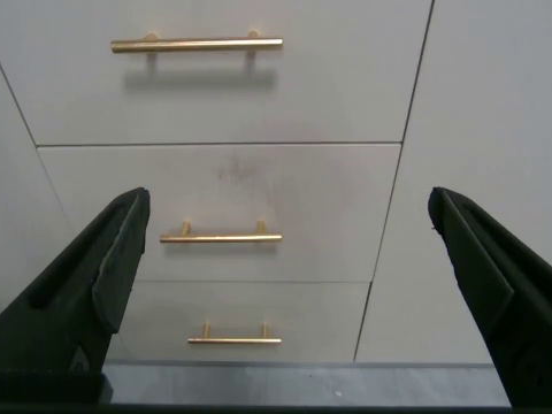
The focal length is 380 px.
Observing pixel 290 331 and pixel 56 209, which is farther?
pixel 290 331

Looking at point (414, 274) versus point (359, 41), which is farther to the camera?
point (414, 274)

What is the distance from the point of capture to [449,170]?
17.79 inches

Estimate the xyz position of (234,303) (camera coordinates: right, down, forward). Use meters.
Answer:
(-0.069, 0.156, 0.607)

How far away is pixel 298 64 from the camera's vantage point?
1.181 ft

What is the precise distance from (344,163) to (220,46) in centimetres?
19.0

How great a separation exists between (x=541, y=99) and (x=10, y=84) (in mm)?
539

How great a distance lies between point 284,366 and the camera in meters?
0.753

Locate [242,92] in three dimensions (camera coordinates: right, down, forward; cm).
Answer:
(-3.5, -11.5, 37.7)

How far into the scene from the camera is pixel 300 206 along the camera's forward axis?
478 millimetres

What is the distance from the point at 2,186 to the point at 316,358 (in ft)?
1.923

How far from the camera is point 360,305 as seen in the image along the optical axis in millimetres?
621

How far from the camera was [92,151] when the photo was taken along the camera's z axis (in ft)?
1.360

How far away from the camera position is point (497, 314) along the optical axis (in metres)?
0.092

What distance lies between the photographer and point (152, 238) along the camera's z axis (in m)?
0.506

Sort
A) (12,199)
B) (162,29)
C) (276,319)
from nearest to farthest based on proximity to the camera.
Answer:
(162,29)
(12,199)
(276,319)

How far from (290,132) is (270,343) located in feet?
1.259

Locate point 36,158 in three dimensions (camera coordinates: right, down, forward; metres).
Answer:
(-0.275, -0.056, 0.418)

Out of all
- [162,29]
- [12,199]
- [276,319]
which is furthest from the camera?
[276,319]

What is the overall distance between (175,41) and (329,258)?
34.9cm

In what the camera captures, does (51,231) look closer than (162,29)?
No

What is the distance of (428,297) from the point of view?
2.025 feet

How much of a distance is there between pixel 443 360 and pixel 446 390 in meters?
0.054
